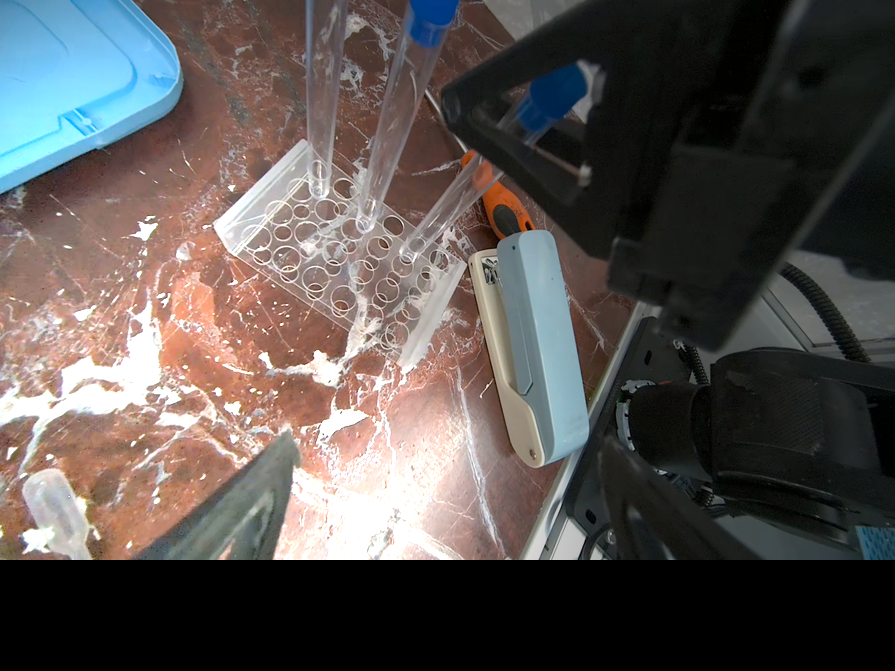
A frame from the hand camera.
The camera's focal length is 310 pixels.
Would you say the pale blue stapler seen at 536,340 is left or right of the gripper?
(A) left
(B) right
B
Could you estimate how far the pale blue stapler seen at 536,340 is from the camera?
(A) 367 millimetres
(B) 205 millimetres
B
